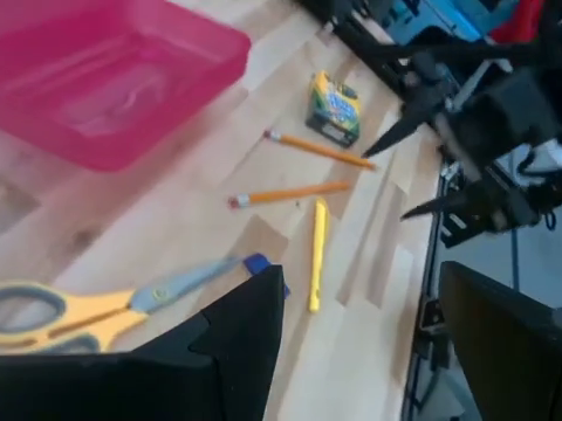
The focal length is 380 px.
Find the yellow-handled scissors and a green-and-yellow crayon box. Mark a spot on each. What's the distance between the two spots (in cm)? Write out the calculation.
Yellow-handled scissors: pixel (95, 317), depth ≈ 25.8 cm
Green-and-yellow crayon box: pixel (331, 121), depth ≈ 50.3 cm
Offset across the image ≈ 25.6 cm
Depth offset = 50.3 - 25.8 = 24.5 cm
Distance = √(offset across the image² + depth offset²) = √(25.6² + 24.5²) = 35.4 cm
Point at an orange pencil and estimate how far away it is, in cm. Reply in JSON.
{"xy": [285, 139], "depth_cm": 46.3}
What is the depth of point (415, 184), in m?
0.611
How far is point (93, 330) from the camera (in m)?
0.254
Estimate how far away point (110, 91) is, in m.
0.345
